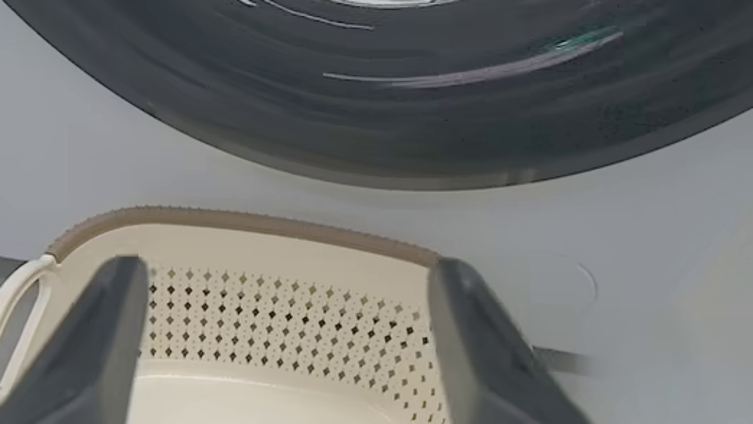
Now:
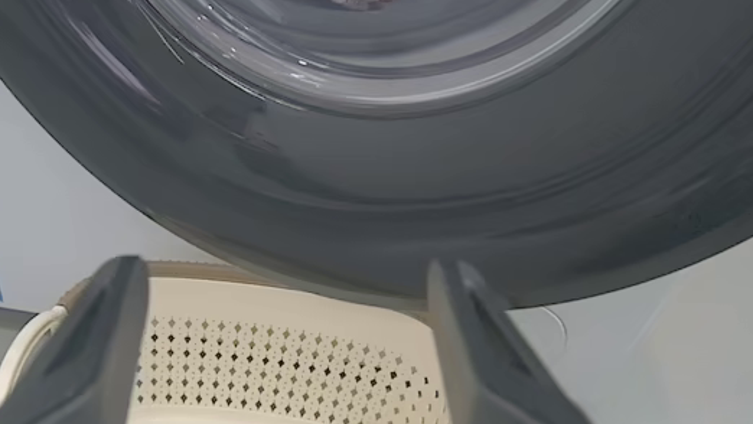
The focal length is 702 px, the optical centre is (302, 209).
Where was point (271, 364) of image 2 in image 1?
[278, 318]
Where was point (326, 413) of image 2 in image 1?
[336, 369]
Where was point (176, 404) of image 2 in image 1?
[177, 359]
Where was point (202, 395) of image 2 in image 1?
[205, 350]
